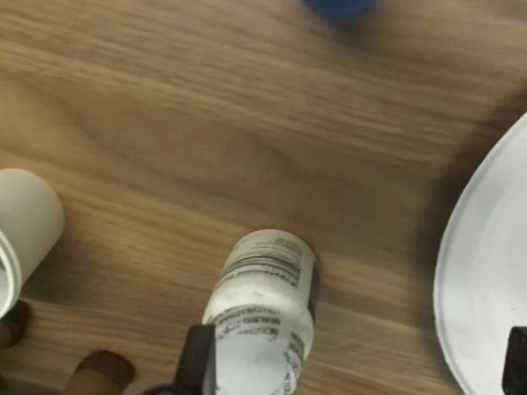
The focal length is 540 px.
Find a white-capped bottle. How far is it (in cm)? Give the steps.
Pixel: (262, 302)
Edge pixels: (205, 312), (314, 323)
Size in pixels = sqrt((314 - 205)^2 + (323 - 312)^2) = 110 px
Physical size ≈ 4.3 cm
Distance = focal length * physical size / size in pixels = 540 * 4.3 / 110 = 21.1 cm
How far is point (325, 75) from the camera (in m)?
0.231
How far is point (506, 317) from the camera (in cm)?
26.4
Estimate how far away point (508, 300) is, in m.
0.261
